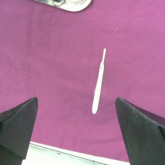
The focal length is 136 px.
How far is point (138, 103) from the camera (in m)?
0.269
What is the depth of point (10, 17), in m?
0.288
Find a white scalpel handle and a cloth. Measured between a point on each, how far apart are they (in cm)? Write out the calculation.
White scalpel handle: pixel (99, 82), depth ≈ 27.7 cm
Cloth: pixel (51, 51), depth ≈ 28.4 cm
Gap in the image plane ≈ 12.0 cm
Depth gap = 28.4 - 27.7 = 0.7 cm
Total distance = √(gap in the image plane² + depth gap²) = √(12.0² + 0.7²) = 12.0 cm
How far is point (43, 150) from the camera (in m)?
0.337
